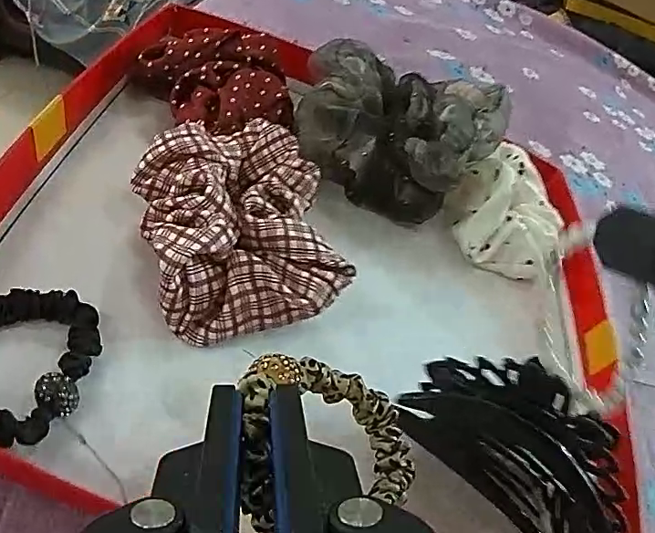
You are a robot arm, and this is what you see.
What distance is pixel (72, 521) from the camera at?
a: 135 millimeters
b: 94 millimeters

a: 135 millimeters

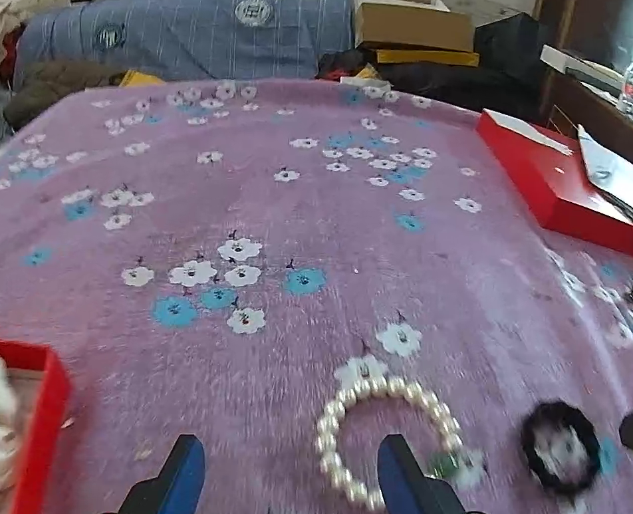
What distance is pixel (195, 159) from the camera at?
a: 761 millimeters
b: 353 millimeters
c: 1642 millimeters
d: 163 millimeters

b: 353 millimeters

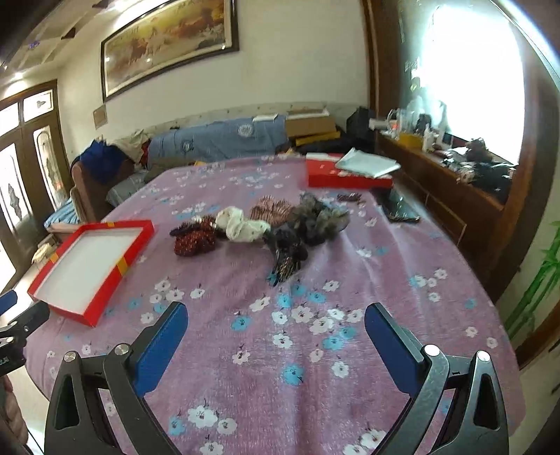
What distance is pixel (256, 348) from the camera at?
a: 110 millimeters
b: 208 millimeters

b: 208 millimeters

